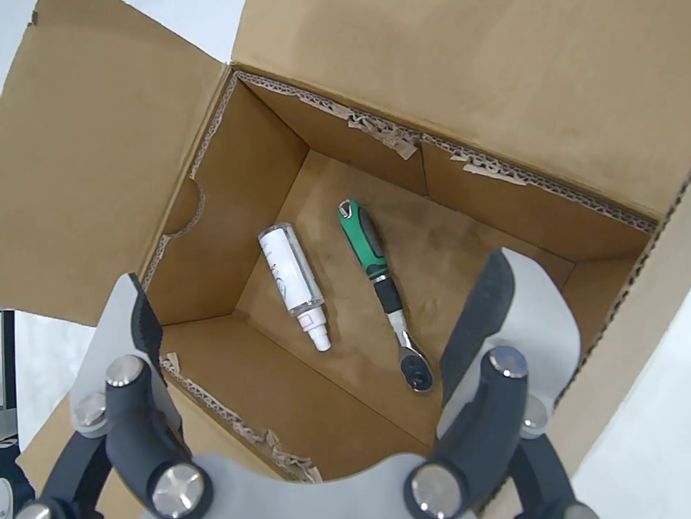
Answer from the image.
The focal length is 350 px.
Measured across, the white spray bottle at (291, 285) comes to 40 millimeters.
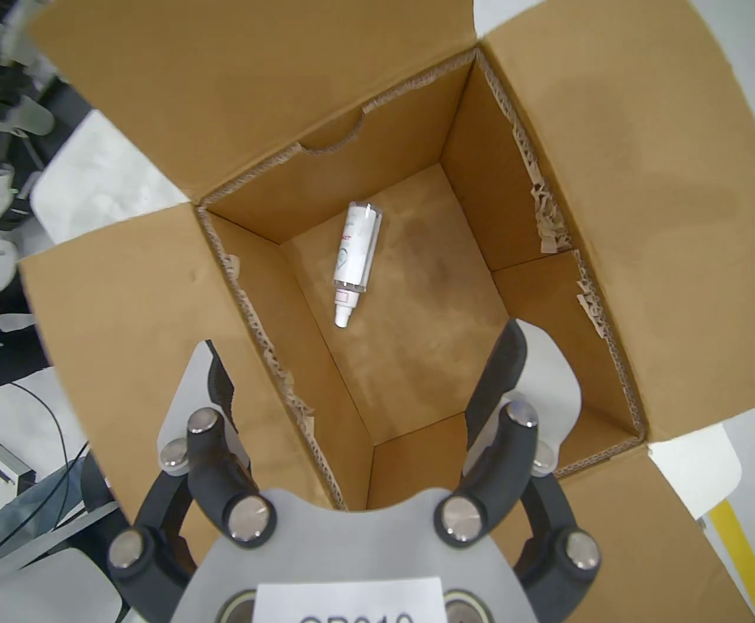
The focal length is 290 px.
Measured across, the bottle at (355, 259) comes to 39 millimeters.
